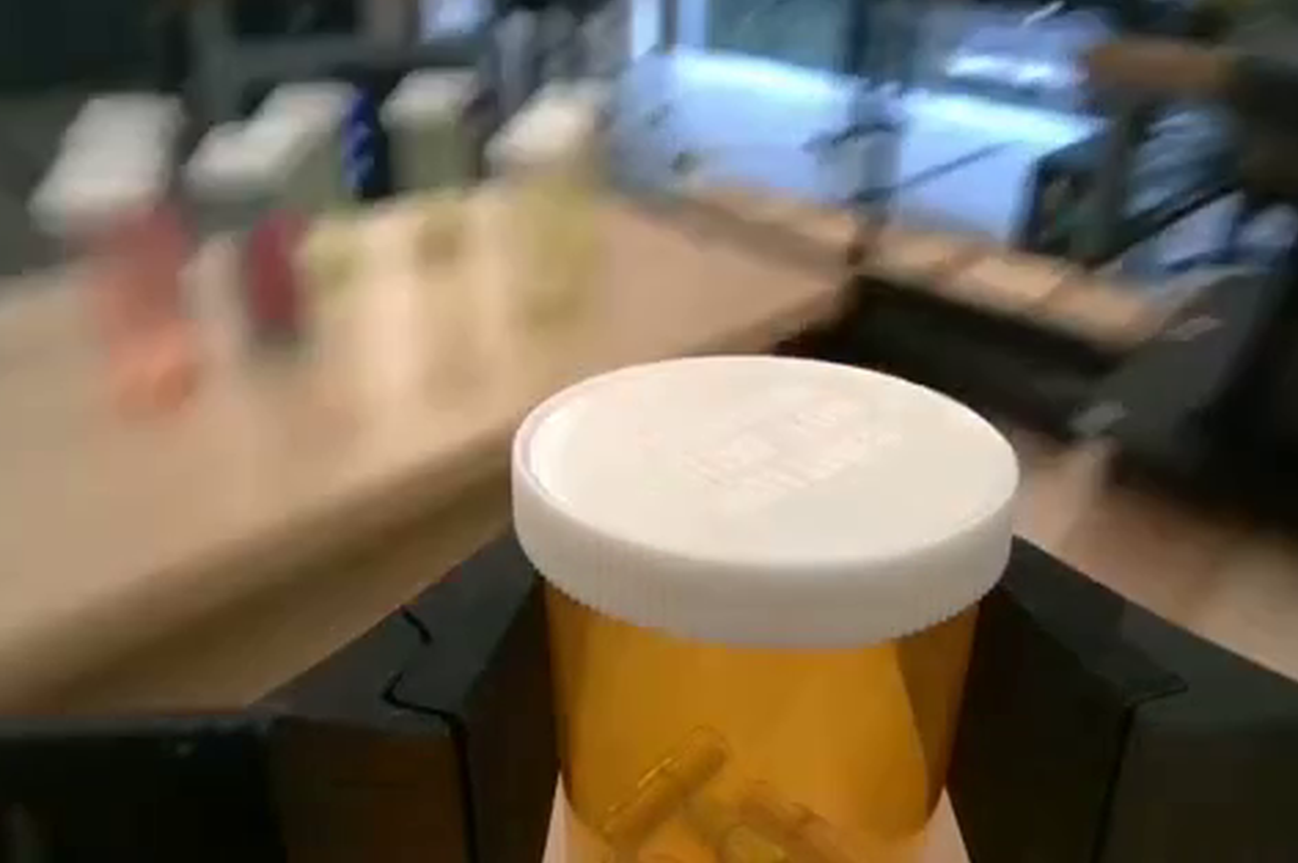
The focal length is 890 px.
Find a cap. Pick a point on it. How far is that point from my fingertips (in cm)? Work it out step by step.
Where the fingertips would meet: pixel (729, 538), depth ≈ 11.0 cm
Cap: pixel (763, 496), depth ≈ 7.5 cm
Forward = object depth - fingertip depth = 7.5 - 11.0 = -3.5 cm
Right of the fingertips ≈ 0.0 cm
Down from the fingertips ≈ -0.9 cm
Total distance = sqrt(forward^2 + right^2 + down^2) = sqrt((-3.5)^2 + 0.0^2 + (-0.9)^2) = 3.6 cm
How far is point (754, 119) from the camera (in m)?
4.061
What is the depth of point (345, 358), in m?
0.277
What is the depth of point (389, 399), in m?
0.255
